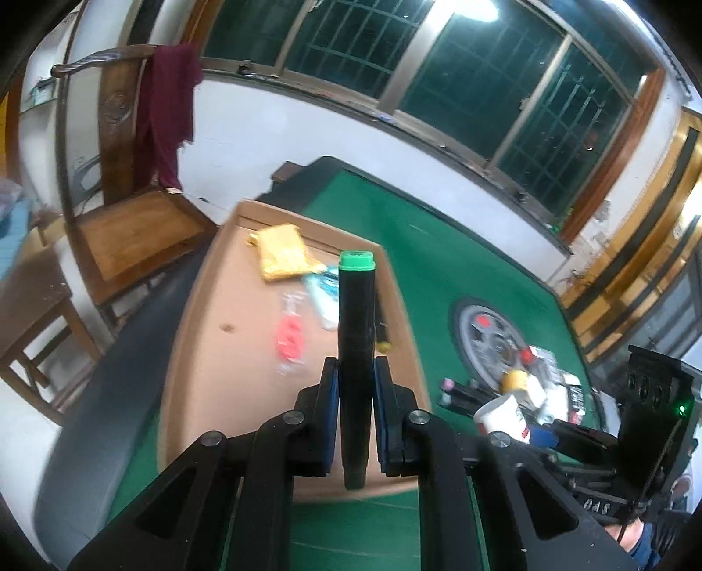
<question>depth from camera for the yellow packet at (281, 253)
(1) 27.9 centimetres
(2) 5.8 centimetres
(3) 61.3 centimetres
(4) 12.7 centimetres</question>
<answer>(1)</answer>
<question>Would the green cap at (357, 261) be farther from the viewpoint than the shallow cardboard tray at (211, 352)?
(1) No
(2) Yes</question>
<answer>(1)</answer>
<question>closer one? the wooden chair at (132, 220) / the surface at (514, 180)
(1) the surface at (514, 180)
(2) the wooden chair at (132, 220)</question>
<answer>(2)</answer>
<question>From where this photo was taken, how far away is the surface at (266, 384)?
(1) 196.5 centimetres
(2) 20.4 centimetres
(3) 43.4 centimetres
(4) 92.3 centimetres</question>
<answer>(2)</answer>
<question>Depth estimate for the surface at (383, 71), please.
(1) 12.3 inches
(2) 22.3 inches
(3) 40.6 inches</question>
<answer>(3)</answer>
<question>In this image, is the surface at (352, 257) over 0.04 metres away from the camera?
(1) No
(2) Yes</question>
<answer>(2)</answer>
